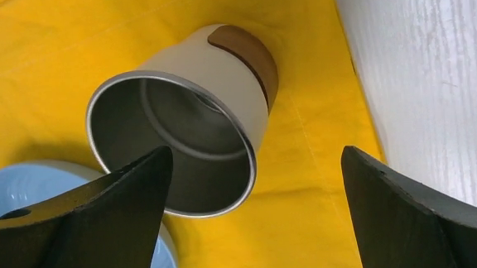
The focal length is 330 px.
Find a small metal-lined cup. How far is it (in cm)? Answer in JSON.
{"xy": [173, 94], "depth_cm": 19.9}
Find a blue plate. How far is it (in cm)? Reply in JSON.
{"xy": [27, 184], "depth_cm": 30.2}
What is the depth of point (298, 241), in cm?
27.2
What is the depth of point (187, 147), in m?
0.193
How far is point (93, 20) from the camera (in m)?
0.205
